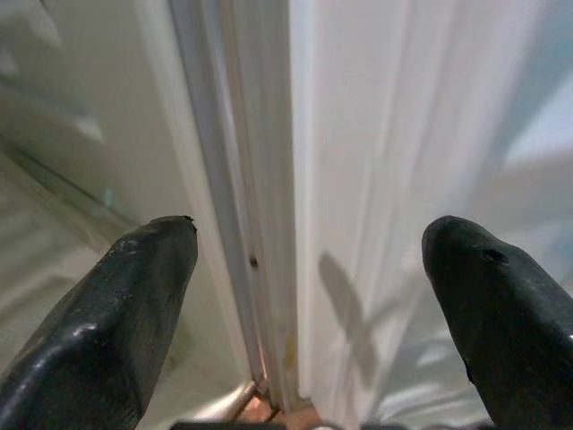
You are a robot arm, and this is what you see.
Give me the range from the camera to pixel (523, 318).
Around 6.1 cm.
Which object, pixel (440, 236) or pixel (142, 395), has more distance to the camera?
That would be pixel (440, 236).
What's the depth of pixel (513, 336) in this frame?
Close to 6.3 cm.
